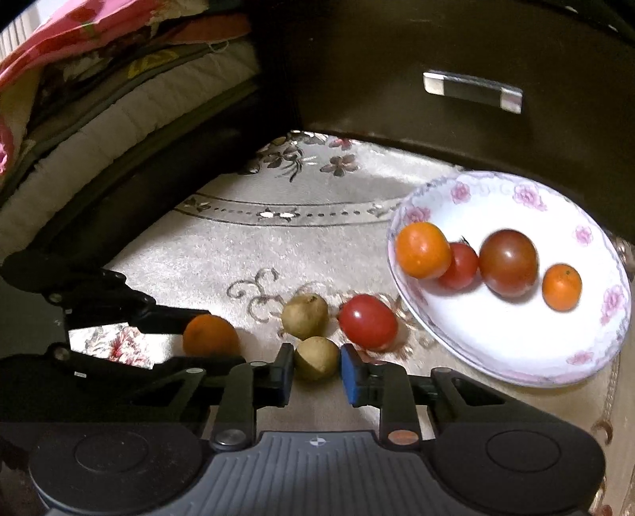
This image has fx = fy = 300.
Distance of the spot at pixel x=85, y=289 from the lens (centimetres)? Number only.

12.1

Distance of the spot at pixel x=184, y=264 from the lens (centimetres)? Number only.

23.7

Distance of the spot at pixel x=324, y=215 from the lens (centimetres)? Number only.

24.9

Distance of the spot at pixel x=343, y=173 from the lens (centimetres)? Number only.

28.5

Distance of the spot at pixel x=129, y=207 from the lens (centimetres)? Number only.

26.3

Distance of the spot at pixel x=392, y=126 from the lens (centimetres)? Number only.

28.1

